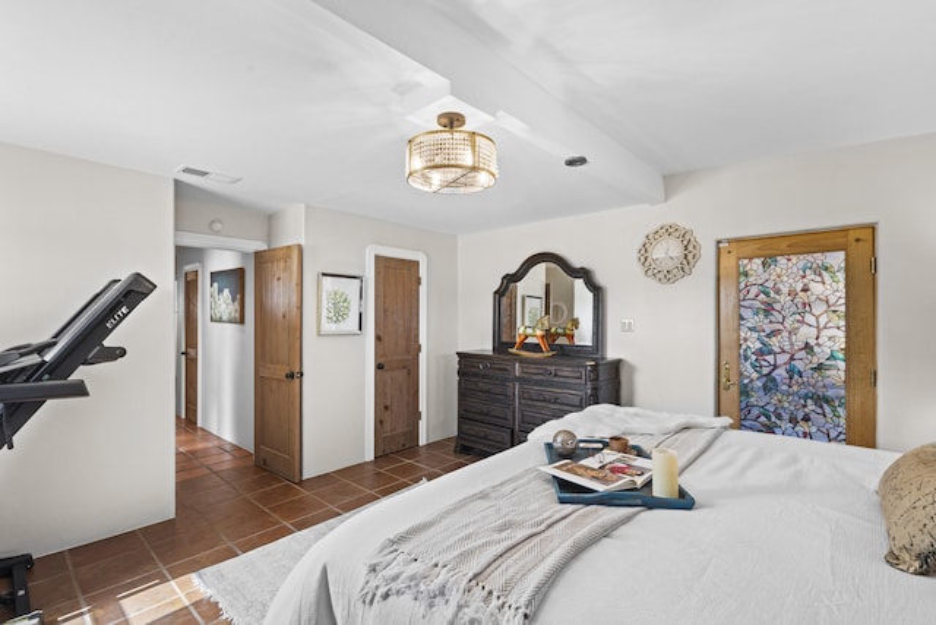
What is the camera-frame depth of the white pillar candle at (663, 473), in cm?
146.2
